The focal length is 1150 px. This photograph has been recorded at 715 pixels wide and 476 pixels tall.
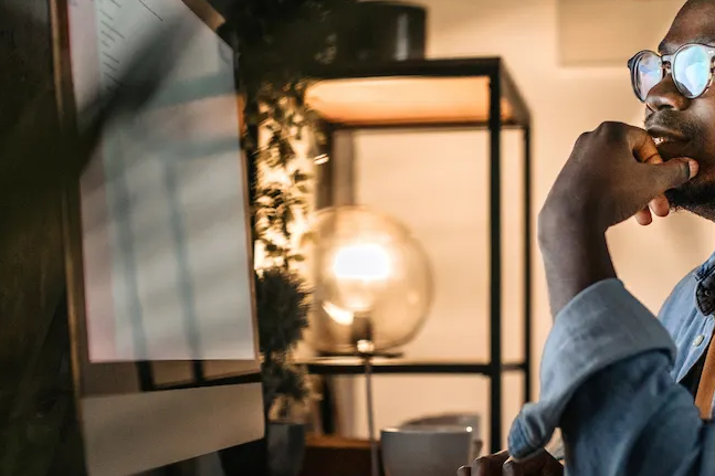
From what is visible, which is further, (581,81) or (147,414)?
(581,81)

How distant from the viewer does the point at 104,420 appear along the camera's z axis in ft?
2.77

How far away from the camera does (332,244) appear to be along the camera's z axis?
2015mm

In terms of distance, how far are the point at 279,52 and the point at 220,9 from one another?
1687 mm

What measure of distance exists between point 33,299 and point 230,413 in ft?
1.15

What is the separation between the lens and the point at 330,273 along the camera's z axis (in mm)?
1999

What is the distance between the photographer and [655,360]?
86cm

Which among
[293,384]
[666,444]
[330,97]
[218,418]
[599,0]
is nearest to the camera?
[666,444]

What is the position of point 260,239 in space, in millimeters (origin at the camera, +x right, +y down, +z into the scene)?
(-145, 2, 1738)

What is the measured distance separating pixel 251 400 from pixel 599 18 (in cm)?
168

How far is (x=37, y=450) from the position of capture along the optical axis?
26.9 inches

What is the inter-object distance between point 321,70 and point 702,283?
122 cm

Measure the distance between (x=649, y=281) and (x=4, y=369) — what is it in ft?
6.03

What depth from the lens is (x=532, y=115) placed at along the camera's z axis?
8.82 ft

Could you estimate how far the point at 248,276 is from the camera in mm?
1312

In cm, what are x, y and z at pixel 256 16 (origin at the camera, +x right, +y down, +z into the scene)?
(-16, -36, 192)

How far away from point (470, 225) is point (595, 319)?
5.98 feet

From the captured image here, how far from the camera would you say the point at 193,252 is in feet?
1.23

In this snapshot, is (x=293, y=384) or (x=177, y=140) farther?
(x=293, y=384)

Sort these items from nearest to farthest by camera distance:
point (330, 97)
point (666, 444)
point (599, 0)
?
point (666, 444) → point (330, 97) → point (599, 0)

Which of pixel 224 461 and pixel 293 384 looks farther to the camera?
pixel 293 384

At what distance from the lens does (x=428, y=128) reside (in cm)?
254

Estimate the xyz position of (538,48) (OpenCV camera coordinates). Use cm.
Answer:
(42, -44, 271)
